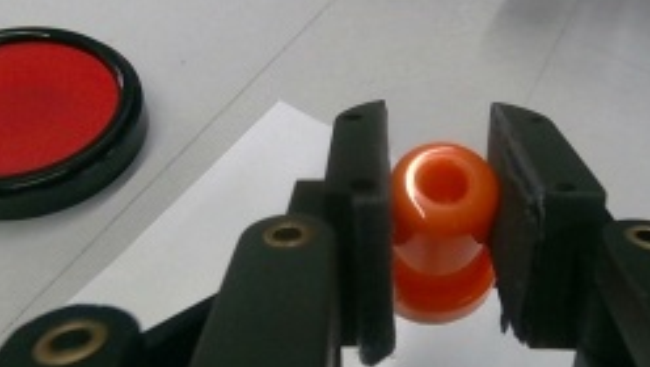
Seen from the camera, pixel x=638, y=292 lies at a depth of 5.9 centimetres.
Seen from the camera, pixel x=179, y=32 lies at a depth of 22.7 centimetres.
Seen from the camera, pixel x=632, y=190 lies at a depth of 19.2 centimetres.
